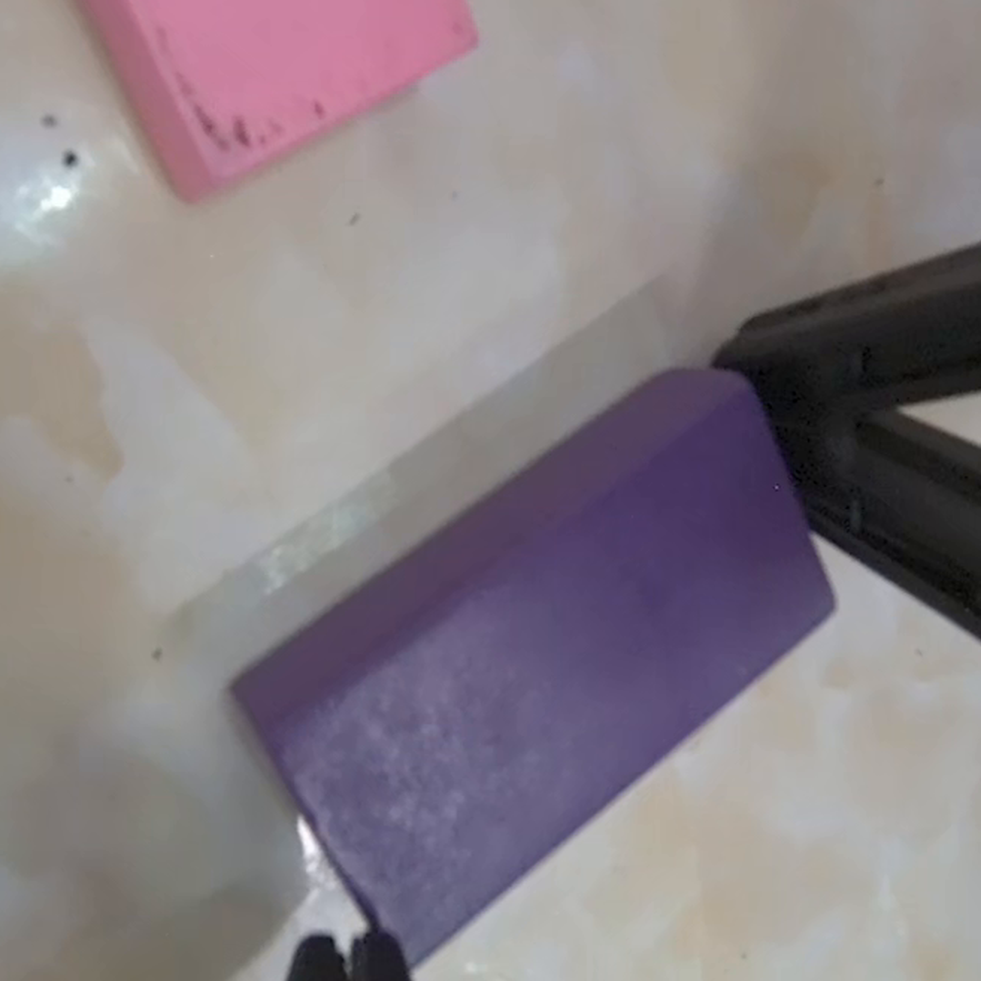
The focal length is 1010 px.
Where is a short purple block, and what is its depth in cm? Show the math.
Pixel: (460, 714)
Edge pixels: (316, 828), (788, 483)
Size in the image = sqrt((788 - 316)^2 + (828 - 483)^2) = 585 px
Actual size ≈ 5.9 cm
Distance from the camera = focal length * actual size / size in the image = 1010 * 5.9 / 585 = 10.2 cm
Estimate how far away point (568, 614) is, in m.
0.10
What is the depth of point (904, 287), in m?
0.10
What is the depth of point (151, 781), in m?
0.10
